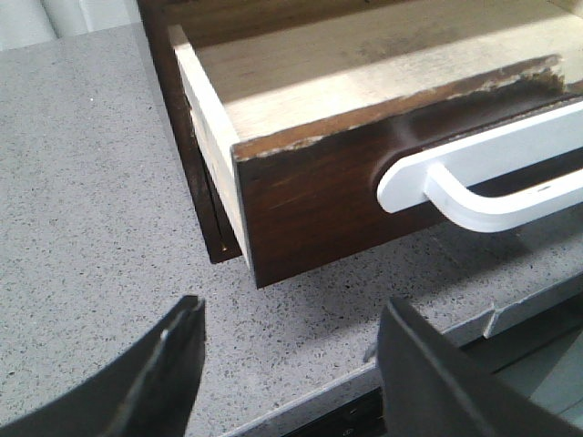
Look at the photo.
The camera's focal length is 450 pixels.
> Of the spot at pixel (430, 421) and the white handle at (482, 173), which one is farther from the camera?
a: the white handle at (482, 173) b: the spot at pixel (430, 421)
a
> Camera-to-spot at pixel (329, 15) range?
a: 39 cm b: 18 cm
a
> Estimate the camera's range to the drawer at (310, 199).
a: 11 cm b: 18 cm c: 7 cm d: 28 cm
b
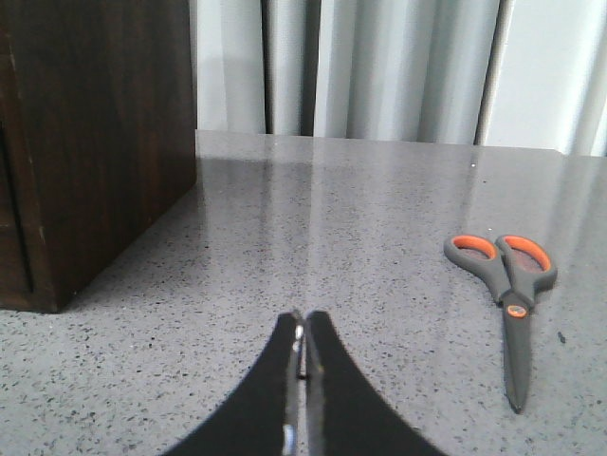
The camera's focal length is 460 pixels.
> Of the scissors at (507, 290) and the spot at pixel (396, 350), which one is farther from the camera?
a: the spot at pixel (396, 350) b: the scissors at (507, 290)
b
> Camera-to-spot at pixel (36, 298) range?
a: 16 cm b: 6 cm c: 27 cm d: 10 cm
c
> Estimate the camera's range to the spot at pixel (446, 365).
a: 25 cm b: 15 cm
a
